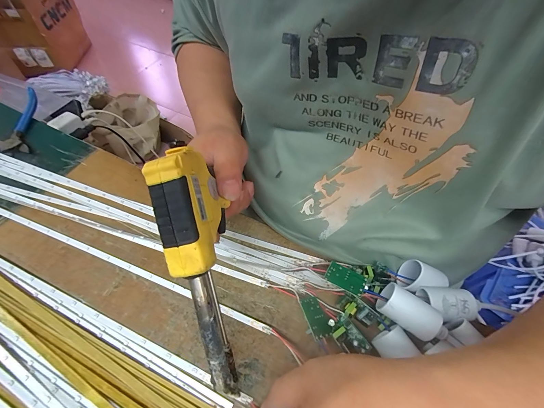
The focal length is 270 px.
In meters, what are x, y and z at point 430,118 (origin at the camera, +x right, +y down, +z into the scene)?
(0.109, -0.058, 0.184)

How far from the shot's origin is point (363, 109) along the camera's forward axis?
218 mm

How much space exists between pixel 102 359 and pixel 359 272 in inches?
9.03

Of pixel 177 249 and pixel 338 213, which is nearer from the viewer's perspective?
pixel 177 249

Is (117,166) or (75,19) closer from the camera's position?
(117,166)

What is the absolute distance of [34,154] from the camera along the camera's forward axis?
346 mm

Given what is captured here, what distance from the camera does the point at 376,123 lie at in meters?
0.217

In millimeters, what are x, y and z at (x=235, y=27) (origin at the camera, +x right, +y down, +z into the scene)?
(-33, -160, 243)

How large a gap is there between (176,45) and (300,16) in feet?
0.770

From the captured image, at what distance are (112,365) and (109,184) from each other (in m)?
0.197

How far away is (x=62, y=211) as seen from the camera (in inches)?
11.62

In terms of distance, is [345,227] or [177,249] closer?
[177,249]

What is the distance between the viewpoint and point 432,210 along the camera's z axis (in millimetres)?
214

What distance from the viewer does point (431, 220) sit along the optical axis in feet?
0.712

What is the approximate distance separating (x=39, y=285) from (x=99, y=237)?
0.064 m

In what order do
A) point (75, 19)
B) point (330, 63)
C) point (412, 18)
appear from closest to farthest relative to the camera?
1. point (412, 18)
2. point (330, 63)
3. point (75, 19)

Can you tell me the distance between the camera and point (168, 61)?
200.8cm

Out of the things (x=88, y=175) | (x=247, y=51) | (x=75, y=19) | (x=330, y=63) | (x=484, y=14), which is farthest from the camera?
(x=75, y=19)

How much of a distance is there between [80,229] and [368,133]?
1.009 ft

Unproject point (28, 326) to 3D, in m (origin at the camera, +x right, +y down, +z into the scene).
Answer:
(-0.201, 0.101, 0.222)

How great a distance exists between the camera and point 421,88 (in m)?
0.180

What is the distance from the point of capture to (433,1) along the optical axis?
15.7cm

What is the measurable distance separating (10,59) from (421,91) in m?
1.956
